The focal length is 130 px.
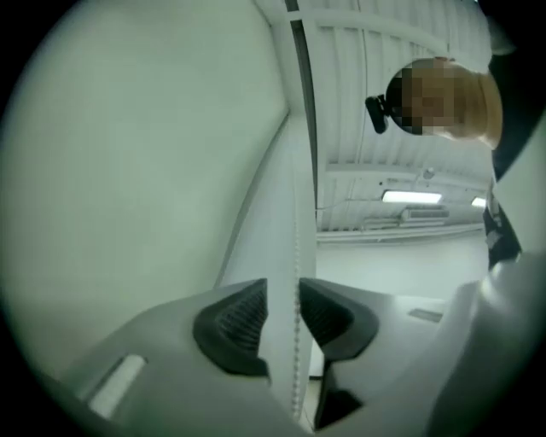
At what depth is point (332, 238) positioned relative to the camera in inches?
85.79

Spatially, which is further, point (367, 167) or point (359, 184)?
point (359, 184)

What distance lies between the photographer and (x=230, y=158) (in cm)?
23.1

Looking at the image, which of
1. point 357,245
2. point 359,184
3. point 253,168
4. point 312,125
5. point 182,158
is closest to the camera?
point 182,158

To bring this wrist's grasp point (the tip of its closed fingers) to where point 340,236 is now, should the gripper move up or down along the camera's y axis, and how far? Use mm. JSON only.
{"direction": "down", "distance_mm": 292}

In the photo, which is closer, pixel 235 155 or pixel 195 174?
pixel 195 174

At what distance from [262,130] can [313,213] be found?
1.056 feet

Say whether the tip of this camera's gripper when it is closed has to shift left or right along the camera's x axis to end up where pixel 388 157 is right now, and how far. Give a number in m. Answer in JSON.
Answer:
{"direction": "right", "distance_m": 1.384}

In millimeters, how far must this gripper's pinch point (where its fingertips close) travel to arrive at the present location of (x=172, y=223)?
136

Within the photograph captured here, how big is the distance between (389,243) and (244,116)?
303.0 cm

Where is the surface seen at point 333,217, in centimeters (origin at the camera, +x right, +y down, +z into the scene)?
(105.5, 0.0, 223.1)

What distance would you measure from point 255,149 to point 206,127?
0.198 metres

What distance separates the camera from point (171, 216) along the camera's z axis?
12.2 centimetres

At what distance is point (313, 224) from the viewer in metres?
0.279

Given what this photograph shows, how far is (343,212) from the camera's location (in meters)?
2.109

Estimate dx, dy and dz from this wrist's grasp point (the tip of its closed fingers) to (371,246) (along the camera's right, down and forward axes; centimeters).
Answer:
(185.5, 51.5, 203.9)

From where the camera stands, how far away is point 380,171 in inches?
48.89

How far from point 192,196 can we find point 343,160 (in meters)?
1.682

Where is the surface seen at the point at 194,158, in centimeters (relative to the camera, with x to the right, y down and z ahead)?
(-11.1, -8.1, 14.9)

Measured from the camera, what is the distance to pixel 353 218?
85.21 inches

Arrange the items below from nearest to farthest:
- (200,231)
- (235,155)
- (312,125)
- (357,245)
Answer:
(200,231), (235,155), (312,125), (357,245)

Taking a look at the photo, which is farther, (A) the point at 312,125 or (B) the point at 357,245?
(B) the point at 357,245

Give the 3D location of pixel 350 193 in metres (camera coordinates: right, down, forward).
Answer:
(1.108, -0.359, 1.756)

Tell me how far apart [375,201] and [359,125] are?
1264 millimetres

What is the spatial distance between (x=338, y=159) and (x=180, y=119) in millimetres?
1656

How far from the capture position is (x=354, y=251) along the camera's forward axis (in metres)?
2.201

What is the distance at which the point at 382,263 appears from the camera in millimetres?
1914
